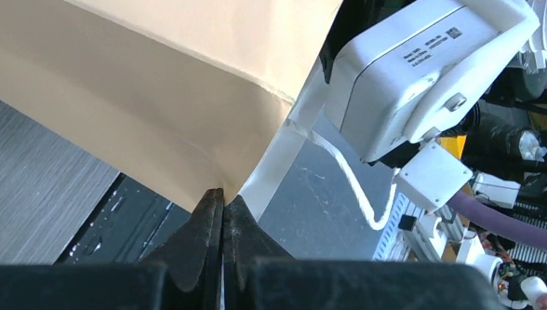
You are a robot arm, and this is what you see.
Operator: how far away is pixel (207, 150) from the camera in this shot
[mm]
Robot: Pixel (207, 150) sits about 134 mm away.
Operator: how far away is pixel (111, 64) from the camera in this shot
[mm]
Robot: Pixel (111, 64) sits about 131 mm away.
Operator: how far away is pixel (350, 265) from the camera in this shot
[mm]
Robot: Pixel (350, 265) sits about 35 mm away.
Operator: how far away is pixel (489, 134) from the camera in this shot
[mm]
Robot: Pixel (489, 134) sits about 3039 mm away.
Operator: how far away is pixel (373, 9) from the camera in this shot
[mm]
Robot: Pixel (373, 9) sits about 167 mm away.
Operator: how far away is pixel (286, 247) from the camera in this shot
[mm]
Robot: Pixel (286, 247) sits about 536 mm away.
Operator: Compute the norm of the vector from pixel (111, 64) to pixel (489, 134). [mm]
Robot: Roughly 3314 mm.
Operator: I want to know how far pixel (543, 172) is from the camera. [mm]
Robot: It's roughly 3007 mm from the lens.
